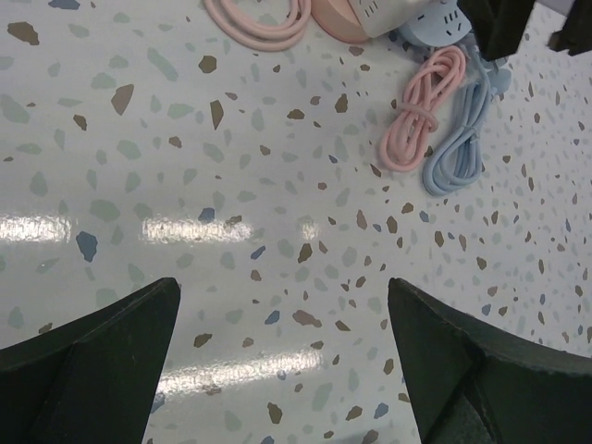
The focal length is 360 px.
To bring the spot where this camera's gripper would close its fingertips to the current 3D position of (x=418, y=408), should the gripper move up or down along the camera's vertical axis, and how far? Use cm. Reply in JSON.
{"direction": "down", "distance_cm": 3.4}

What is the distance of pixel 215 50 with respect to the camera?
321mm

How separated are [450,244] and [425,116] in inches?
6.15

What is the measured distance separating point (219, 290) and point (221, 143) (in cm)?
12.6

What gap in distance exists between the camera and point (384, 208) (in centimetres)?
38.7

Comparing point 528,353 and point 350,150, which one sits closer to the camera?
point 528,353

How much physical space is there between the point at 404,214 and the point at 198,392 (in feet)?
0.885

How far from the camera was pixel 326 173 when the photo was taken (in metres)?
0.358

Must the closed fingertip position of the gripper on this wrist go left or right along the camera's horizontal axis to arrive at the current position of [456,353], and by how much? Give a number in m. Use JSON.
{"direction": "right", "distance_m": 0.045}

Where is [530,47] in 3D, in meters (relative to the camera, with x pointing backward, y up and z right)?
(-0.571, 0.284, 0.366)

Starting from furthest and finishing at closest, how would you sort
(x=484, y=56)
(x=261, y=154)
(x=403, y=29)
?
(x=403, y=29) > (x=261, y=154) > (x=484, y=56)

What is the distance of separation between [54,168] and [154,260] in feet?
0.311

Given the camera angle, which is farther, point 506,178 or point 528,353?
point 506,178

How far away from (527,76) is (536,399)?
643mm

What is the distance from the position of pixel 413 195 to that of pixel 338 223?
10.9cm

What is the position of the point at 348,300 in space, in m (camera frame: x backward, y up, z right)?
(-0.351, -0.073, 0.045)

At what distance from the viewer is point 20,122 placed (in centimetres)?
24.8

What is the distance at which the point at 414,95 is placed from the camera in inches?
15.88

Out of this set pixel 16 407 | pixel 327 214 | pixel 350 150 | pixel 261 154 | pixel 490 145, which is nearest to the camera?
pixel 16 407

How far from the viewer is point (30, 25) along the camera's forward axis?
258mm

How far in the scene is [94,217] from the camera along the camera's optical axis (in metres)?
0.261

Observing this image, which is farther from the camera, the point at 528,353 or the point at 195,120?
the point at 195,120

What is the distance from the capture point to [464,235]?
44.0 cm

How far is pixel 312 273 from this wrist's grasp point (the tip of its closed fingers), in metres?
0.191

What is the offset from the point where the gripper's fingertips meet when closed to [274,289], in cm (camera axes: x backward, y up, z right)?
(-16.9, -3.3, -1.6)

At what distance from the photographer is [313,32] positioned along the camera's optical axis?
0.374m

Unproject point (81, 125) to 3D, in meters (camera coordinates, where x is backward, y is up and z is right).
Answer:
(-0.264, 0.074, -0.163)
